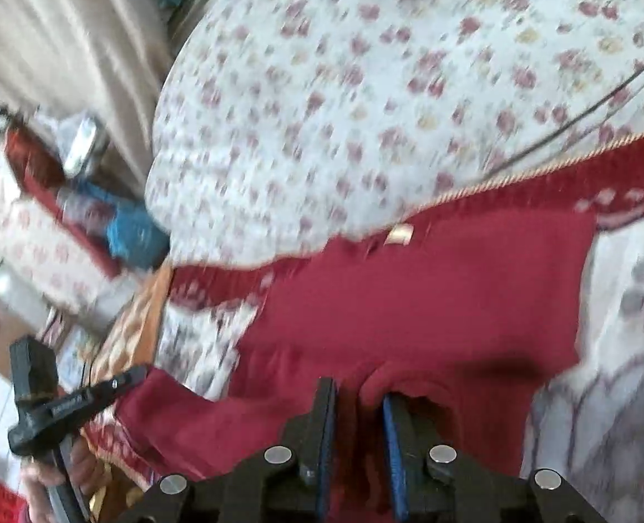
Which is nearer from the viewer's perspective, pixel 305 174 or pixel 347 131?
pixel 347 131

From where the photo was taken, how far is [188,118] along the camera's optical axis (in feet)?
2.26

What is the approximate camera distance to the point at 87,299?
4.766 feet

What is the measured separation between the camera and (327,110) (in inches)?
19.07

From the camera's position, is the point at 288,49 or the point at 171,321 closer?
the point at 288,49

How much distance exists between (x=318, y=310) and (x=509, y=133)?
11.80 inches

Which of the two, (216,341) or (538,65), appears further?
(216,341)

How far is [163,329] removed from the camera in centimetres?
68.0

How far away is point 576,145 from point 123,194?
5.046ft

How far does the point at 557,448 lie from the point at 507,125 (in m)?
0.34

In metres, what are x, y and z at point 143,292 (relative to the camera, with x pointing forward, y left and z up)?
(0.833, 0.484, -0.071)

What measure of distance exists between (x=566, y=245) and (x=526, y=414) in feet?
0.41

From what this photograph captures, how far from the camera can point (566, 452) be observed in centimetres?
12.7

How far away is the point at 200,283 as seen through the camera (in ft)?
2.45

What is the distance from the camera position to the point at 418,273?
0.981 ft

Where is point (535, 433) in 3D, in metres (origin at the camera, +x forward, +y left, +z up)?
(0.149, -0.121, -0.096)

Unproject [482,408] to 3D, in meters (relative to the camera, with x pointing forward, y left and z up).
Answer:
(0.167, -0.092, -0.083)

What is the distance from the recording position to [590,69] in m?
0.24

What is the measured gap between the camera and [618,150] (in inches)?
9.91

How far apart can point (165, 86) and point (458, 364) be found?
0.85 m

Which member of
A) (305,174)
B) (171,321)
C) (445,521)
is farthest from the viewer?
(171,321)

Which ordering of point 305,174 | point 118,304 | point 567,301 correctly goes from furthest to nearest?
point 118,304, point 305,174, point 567,301

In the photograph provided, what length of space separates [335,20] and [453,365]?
479 mm
